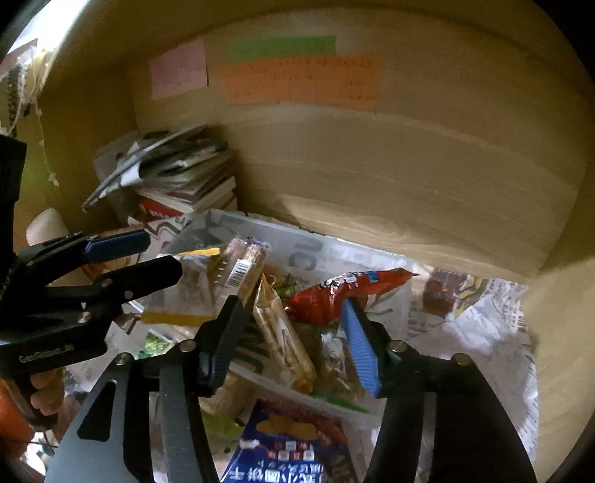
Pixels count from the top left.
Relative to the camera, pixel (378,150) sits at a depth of 234 mm.
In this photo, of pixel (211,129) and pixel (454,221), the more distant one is pixel (211,129).
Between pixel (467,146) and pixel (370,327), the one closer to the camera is pixel (370,327).
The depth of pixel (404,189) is 248 mm.
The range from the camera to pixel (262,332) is 172 mm.
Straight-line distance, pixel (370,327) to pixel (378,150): 215 mm.
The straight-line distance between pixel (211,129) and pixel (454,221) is 372 mm.
